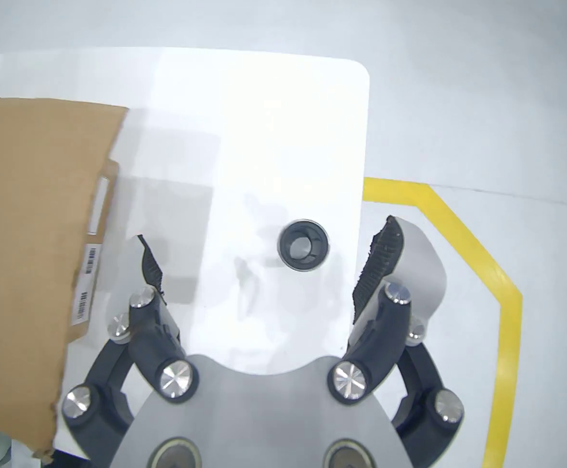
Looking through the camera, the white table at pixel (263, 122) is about 29.9 cm away.
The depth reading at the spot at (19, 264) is 12.5 cm.
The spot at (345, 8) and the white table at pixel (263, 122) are 120.0 cm apart.
